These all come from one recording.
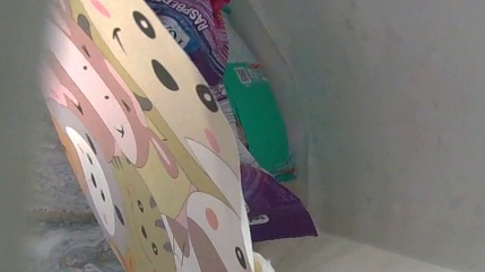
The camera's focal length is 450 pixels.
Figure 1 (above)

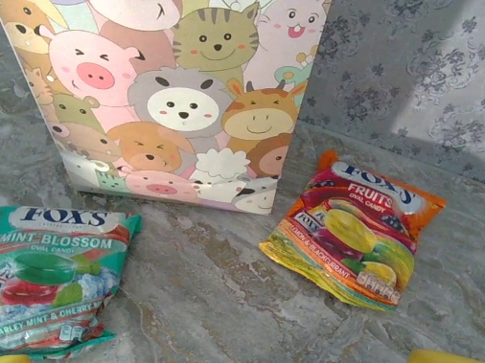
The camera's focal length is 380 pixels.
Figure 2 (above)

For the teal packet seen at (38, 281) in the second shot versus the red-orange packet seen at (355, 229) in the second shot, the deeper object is the red-orange packet.
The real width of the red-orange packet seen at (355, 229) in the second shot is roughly 12.0 cm.
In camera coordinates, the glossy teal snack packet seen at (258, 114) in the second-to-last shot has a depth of 30.6 cm.
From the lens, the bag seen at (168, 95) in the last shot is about 26.0 cm away.
